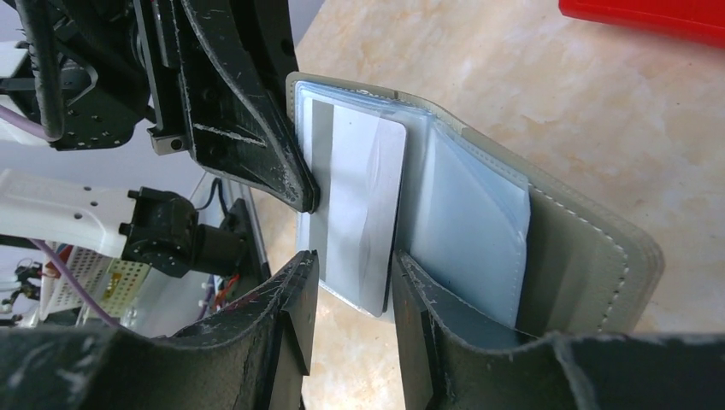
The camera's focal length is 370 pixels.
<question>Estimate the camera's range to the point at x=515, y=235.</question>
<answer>0.102 meters</answer>
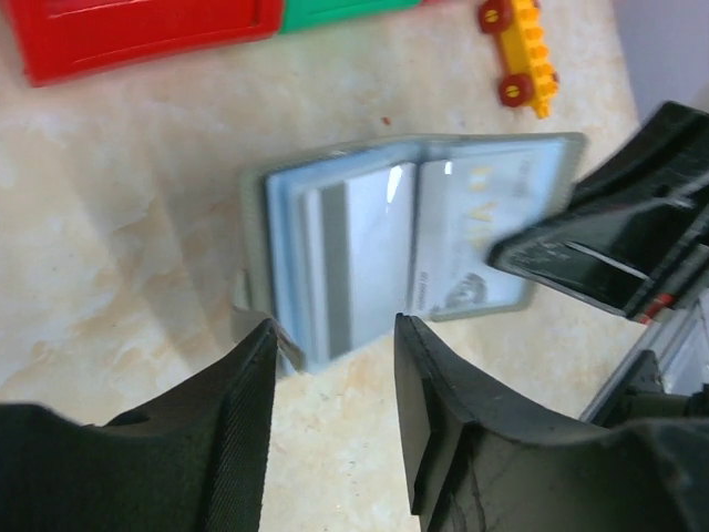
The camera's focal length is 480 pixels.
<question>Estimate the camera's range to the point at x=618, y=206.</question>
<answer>0.226 meters</answer>
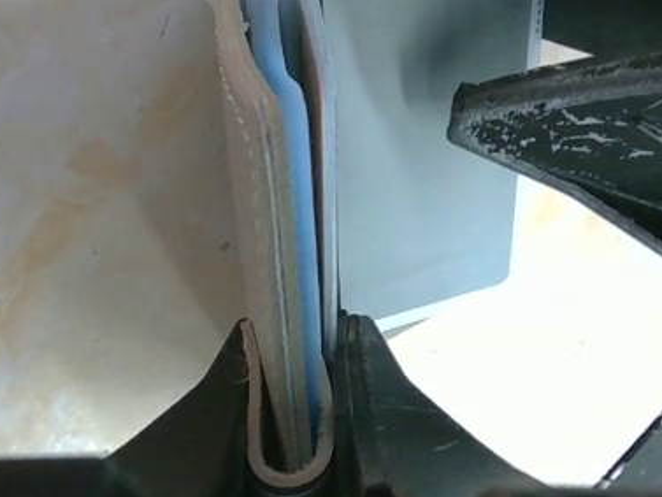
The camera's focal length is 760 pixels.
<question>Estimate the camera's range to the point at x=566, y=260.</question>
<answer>0.258 meters</answer>
